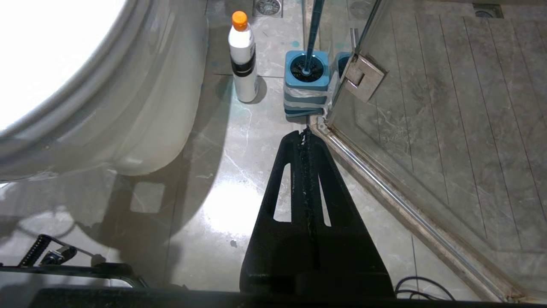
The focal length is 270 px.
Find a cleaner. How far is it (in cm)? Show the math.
Pixel: (240, 37)
Endpoints: (231, 58), (255, 54)
Span in pixels = √((255 − 231)² + (58 − 54)²) = 24 px
Real span ≈ 5.5 cm
Distance = focal length × real span ÷ span in pixels = 270 × 5.5 ÷ 24 = 61.9 cm
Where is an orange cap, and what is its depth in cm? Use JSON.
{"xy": [238, 16], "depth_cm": 54.5}
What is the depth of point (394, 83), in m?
0.428
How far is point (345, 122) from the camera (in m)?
0.613
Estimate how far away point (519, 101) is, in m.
0.317
